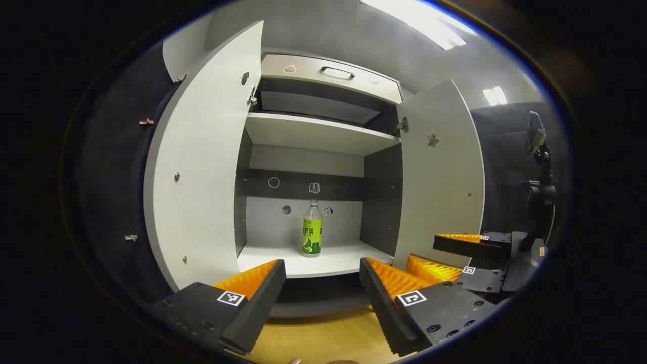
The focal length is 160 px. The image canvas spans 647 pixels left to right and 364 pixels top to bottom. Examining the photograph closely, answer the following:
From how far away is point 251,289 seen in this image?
0.090 meters

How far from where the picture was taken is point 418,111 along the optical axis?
37.8 centimetres

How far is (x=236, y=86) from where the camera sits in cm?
21.7

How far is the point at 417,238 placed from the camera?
0.369 m

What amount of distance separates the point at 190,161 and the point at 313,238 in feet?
1.425

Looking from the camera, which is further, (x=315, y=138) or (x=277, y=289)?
(x=315, y=138)

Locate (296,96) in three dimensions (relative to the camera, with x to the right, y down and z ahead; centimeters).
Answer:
(-9.2, -34.7, 48.4)

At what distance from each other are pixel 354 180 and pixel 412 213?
345mm

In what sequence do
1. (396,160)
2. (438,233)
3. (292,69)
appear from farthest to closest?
(396,160), (292,69), (438,233)

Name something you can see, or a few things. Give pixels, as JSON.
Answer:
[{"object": "smaller light", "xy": [492, 96]}, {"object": "pale grey wall", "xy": [324, 31]}, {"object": "ceiling light panel", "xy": [419, 23]}]

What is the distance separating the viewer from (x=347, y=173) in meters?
0.704

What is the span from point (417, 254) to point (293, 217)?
47.6 centimetres

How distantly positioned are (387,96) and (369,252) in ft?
2.108

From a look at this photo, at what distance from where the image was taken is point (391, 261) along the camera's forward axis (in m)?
0.435

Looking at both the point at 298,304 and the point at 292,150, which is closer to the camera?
the point at 298,304

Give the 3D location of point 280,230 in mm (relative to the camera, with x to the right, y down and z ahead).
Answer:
(-169, 213, 613)

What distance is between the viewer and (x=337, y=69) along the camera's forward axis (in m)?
0.401

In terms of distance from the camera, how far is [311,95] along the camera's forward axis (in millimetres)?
479
